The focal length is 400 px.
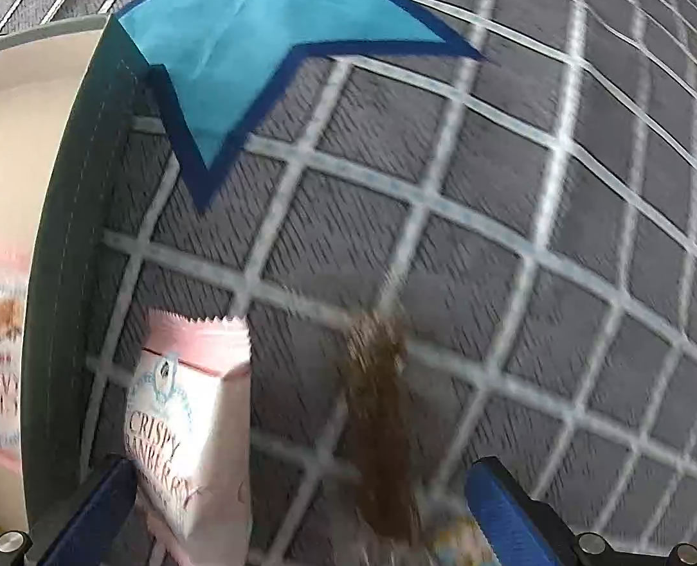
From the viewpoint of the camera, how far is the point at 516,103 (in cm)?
13.6

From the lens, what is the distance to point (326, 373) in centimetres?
12.4

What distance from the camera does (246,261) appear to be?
0.411ft

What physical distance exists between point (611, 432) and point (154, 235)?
0.628ft

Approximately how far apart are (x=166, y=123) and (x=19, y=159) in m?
0.067

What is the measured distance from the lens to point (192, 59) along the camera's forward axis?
0.130m

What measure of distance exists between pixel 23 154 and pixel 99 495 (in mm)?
136

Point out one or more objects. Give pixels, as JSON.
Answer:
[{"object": "pink packet", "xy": [192, 444]}, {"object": "box", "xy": [63, 225]}]

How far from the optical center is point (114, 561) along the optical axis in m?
0.112

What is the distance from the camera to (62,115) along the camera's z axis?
119 millimetres

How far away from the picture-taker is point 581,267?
133 mm

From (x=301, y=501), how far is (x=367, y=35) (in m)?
0.174

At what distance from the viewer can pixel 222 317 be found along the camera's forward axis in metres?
0.123

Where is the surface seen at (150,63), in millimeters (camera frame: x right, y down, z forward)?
(-74, -92, 129)

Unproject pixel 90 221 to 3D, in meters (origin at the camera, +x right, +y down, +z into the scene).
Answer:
(-0.083, -0.023, 0.110)
